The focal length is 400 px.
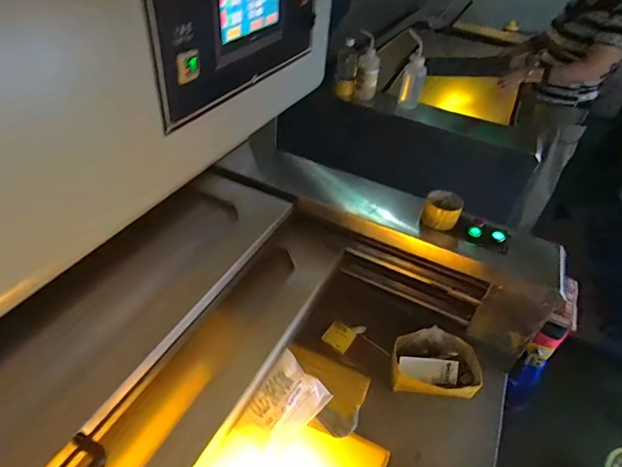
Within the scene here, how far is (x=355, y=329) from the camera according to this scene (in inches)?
42.38

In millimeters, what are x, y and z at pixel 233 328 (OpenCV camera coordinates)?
(-190, 234, 988)

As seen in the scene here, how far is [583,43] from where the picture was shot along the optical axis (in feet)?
5.36

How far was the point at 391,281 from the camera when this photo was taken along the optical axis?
1043 millimetres

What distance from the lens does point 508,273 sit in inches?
36.35

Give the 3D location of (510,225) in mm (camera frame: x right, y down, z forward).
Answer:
(833, -34, 1677)

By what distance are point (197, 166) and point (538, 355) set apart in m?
1.49

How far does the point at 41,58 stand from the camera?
64.8 cm

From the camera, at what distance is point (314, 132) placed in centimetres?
164.8

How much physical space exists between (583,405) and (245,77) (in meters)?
2.06

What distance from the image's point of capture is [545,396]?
1.68 metres

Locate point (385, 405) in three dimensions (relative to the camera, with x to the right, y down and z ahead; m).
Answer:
(0.179, 0.411, 0.962)

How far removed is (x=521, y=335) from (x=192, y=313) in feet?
2.44

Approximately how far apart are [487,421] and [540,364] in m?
0.83

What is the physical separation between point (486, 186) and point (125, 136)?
1400 millimetres

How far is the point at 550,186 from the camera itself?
2166mm

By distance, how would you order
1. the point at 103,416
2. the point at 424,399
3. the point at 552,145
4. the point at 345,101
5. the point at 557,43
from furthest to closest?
the point at 552,145, the point at 557,43, the point at 345,101, the point at 424,399, the point at 103,416

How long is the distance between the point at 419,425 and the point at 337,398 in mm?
210

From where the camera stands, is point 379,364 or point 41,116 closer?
point 41,116

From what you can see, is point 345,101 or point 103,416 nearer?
point 103,416

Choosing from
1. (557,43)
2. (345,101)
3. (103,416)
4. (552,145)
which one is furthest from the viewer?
(552,145)

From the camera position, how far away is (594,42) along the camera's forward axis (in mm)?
1572

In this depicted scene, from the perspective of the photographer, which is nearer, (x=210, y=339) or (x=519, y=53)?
(x=210, y=339)
